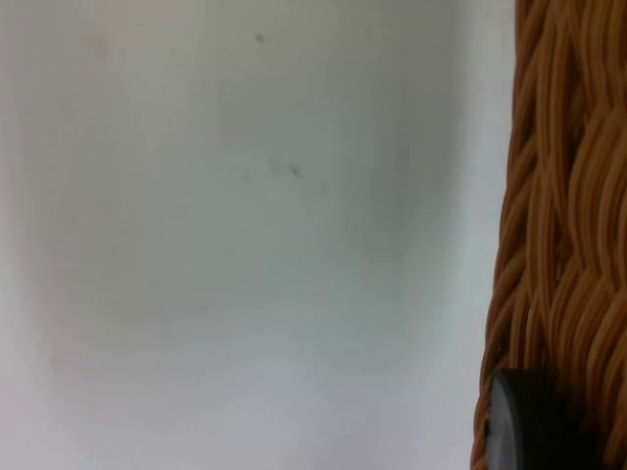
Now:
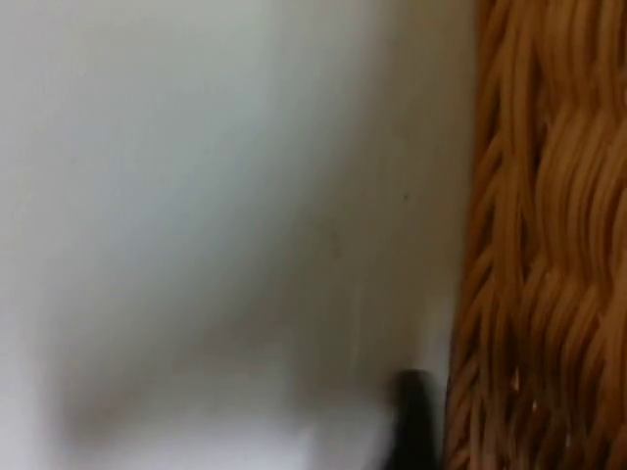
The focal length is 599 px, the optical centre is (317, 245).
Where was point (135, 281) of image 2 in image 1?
out of view
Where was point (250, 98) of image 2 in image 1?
out of view
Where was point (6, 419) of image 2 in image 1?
out of view
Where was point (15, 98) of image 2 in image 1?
out of view
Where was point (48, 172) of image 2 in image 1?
out of view
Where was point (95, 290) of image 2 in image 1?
out of view
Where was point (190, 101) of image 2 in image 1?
out of view
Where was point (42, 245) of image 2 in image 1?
out of view
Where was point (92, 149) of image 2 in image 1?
out of view
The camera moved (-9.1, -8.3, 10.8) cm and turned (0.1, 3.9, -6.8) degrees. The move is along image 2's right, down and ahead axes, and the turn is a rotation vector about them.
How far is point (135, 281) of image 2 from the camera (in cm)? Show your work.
Same point in image 1: out of view, so can't triangulate
Depth ≈ 9.0 cm
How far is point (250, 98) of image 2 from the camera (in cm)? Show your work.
Same point in image 1: out of view, so can't triangulate
Depth ≈ 9.1 cm
